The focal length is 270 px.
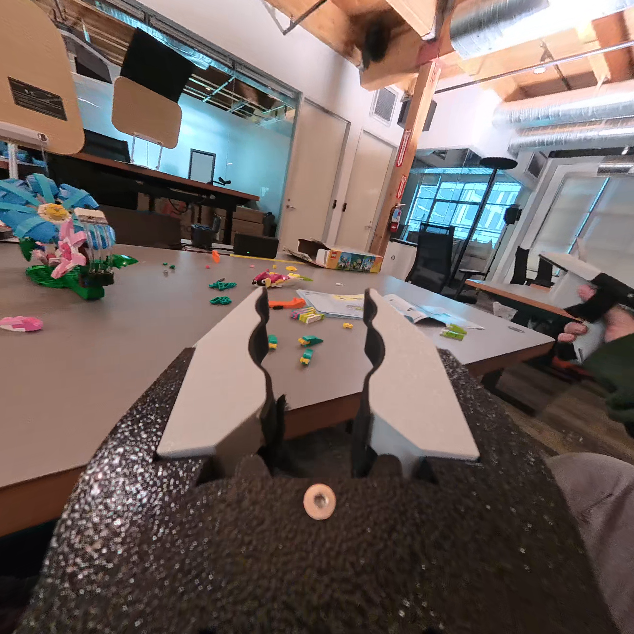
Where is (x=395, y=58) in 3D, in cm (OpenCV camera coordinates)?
(108.0, -355.5, 366.4)

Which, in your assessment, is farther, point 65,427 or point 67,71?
point 67,71

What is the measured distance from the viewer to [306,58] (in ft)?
11.980

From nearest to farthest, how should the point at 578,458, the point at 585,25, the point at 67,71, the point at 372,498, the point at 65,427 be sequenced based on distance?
the point at 372,498
the point at 65,427
the point at 578,458
the point at 67,71
the point at 585,25

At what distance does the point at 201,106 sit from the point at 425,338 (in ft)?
14.434

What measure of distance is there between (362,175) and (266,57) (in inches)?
88.63

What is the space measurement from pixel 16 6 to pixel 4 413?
0.699 meters

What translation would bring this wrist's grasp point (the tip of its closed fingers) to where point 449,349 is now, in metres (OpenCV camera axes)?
(0.202, 0.064, 0.254)

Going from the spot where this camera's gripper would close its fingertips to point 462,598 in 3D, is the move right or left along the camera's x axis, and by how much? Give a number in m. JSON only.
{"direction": "right", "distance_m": 0.021}

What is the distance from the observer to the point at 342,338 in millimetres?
354

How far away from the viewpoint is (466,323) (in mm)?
580

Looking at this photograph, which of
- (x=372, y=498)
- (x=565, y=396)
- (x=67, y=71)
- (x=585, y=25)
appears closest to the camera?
(x=372, y=498)

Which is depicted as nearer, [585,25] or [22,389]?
[22,389]

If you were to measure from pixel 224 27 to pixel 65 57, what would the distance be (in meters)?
3.902

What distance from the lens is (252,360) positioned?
0.284 ft

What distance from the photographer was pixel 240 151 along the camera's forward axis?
3.724 m

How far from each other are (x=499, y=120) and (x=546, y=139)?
0.860 meters

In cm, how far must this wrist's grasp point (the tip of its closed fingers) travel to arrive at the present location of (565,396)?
267.9

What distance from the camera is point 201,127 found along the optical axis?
133.37 inches

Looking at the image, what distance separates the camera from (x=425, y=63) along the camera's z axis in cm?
331.5

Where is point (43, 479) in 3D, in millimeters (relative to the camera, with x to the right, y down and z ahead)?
(-129, 77, 126)

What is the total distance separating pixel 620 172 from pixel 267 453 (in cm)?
736.0

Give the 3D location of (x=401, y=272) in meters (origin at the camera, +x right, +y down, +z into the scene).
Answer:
(1.539, -0.813, 4.834)

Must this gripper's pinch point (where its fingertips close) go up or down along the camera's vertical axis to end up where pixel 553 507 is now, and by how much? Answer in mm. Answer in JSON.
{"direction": "down", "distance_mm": 53}

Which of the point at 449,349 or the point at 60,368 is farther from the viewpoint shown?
the point at 449,349

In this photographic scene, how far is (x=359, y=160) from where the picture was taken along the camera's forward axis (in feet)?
15.644

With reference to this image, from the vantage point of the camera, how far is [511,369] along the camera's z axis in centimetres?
225.5
